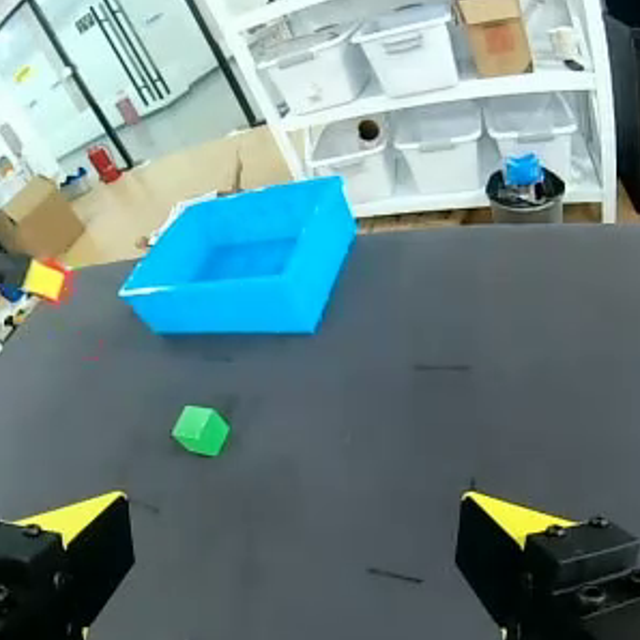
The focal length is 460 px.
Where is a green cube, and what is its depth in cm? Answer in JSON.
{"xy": [205, 428], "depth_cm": 35.1}
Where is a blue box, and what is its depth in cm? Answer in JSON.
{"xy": [235, 301], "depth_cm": 41.6}
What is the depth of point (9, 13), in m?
2.753
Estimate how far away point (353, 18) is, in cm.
145.8
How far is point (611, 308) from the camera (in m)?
0.307
